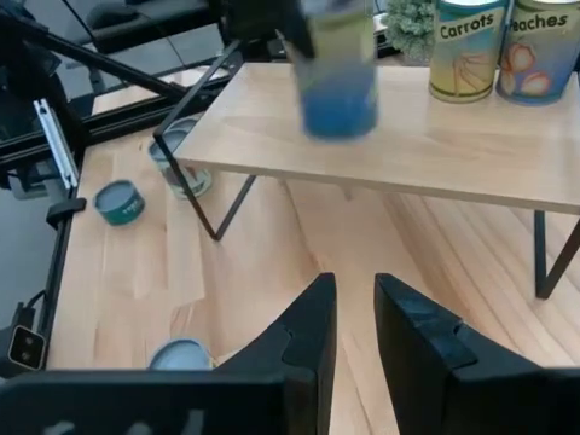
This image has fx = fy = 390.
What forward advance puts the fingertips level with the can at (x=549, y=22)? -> The approach depth from the fingertips to the can at (x=549, y=22) is about 0.267 m.
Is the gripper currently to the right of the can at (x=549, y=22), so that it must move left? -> No.
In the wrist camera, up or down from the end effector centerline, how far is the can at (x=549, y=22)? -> The gripper-frame vertical offset from the gripper line to the can at (x=549, y=22) comes out to 0.097 m up.
